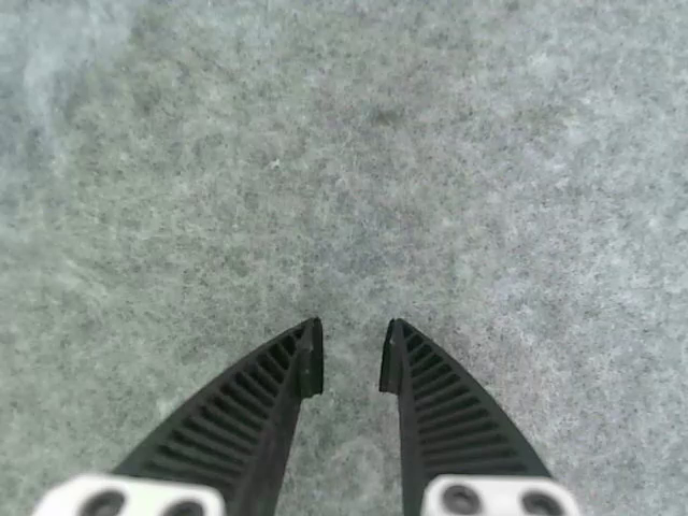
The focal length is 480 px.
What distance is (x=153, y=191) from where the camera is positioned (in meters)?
0.132

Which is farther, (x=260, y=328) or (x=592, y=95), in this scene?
(x=592, y=95)

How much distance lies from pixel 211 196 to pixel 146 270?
2.6 centimetres

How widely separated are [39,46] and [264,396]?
112 mm

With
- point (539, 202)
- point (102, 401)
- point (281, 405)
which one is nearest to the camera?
point (281, 405)

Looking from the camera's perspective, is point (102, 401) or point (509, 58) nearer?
point (102, 401)

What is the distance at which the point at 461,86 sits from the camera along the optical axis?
0.148 meters

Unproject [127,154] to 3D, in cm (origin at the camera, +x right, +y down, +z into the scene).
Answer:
(-6.1, -2.8, 13.1)

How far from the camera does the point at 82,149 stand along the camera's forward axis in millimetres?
130

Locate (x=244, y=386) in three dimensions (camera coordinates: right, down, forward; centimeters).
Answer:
(-2.3, 2.7, 10.3)

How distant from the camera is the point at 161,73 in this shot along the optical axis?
0.134 metres

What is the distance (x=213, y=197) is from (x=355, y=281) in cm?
4.6

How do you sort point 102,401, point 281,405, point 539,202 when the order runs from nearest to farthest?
1. point 281,405
2. point 102,401
3. point 539,202

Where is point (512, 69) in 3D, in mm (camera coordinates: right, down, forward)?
(49, -59, 152)

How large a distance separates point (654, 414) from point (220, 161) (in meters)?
0.149

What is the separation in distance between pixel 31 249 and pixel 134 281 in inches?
1.05

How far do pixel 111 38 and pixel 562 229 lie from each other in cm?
14.1

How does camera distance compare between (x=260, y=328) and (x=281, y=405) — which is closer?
(x=281, y=405)

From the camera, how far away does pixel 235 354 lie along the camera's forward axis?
13.2 centimetres

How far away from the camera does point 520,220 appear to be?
0.485ft

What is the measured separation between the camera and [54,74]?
13.0 centimetres

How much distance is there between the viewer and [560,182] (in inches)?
5.94

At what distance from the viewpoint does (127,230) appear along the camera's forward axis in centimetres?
13.0
